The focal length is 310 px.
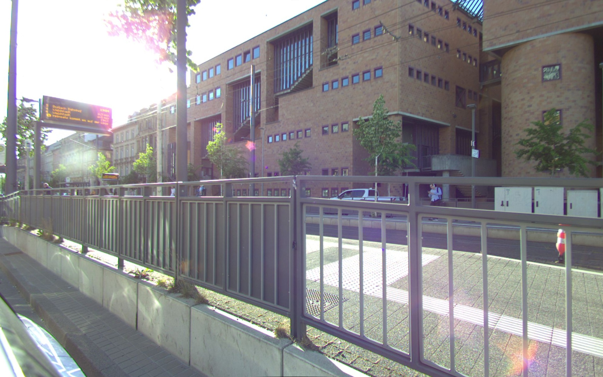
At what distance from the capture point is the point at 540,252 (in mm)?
7304

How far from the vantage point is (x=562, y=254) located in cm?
631

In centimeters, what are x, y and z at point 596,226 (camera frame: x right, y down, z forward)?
(973, 124, 1018)

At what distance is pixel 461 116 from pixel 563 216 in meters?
26.0

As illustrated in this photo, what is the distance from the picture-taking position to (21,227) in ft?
26.5

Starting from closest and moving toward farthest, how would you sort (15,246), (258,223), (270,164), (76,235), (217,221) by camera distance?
1. (76,235)
2. (15,246)
3. (258,223)
4. (217,221)
5. (270,164)

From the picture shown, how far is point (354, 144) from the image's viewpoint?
101 feet

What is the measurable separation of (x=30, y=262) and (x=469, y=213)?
14.0 meters

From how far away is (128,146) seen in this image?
6744 cm

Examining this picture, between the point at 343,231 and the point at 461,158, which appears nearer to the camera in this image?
the point at 343,231

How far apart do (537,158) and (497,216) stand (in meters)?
11.9

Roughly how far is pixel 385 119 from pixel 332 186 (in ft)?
58.4

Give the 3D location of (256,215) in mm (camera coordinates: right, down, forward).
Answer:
(-2166, 1470, 16819)

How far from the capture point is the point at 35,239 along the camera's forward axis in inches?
246

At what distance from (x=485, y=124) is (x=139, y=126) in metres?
60.8

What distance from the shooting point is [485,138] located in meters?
37.5

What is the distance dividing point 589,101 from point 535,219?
59.7ft

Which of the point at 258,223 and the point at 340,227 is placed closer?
the point at 340,227

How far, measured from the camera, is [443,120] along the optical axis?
31672 millimetres

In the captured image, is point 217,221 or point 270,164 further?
point 270,164

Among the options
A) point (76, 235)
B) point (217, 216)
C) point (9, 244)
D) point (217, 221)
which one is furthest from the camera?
point (217, 216)

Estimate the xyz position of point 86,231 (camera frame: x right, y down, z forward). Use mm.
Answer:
(-3041, 613, 4532)

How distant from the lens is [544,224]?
11.0m
